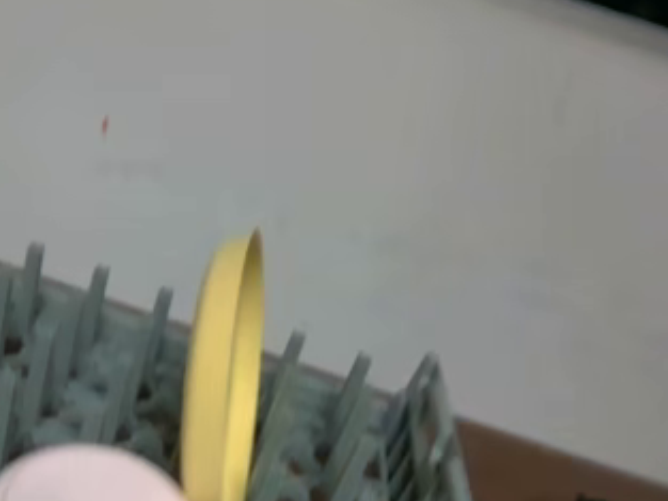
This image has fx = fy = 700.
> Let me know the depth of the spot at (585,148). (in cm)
about 61.3 cm
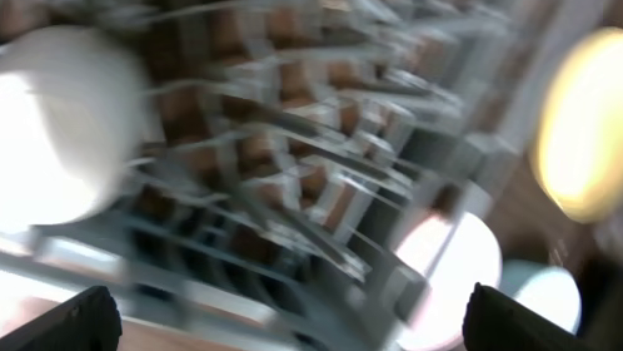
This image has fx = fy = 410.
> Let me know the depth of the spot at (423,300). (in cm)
about 25.4 cm
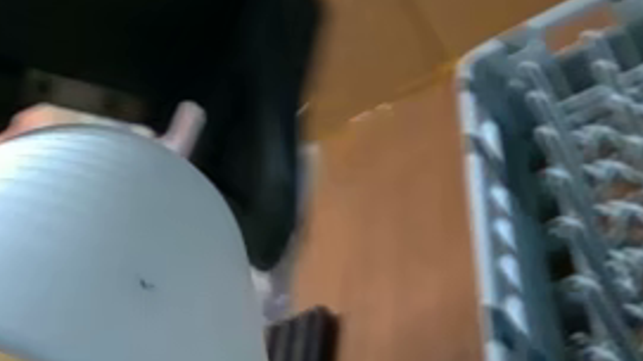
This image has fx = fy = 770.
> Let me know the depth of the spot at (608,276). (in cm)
about 52.7 cm
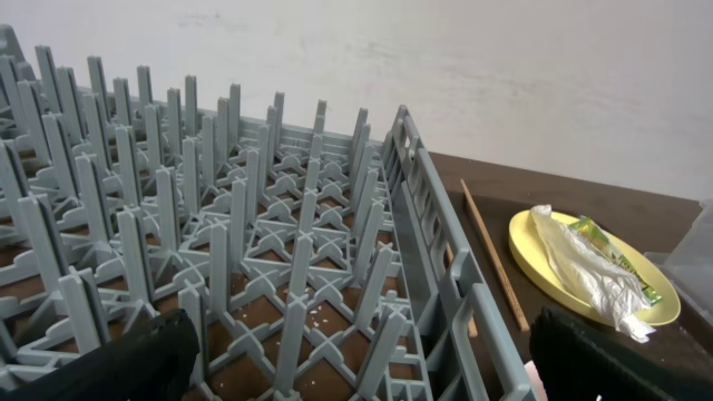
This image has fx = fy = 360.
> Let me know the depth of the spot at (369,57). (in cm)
about 54.7 cm
